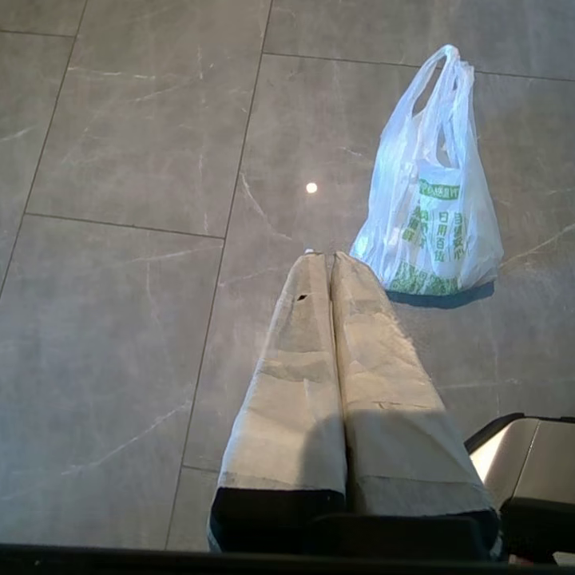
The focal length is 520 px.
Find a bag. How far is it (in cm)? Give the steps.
Position in the image: (428, 240)
Opposite edges: (401, 98), (433, 294)
Apparent size = sqrt((433 - 401)**2 + (294 - 98)**2) = 199 px
Physical size ~ 31.9 cm
Depth = focal length * physical size / apparent size = 520 * 31.9 / 199 = 83.4 cm
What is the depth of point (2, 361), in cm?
93.7
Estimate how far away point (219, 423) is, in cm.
89.3
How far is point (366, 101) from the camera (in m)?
1.02
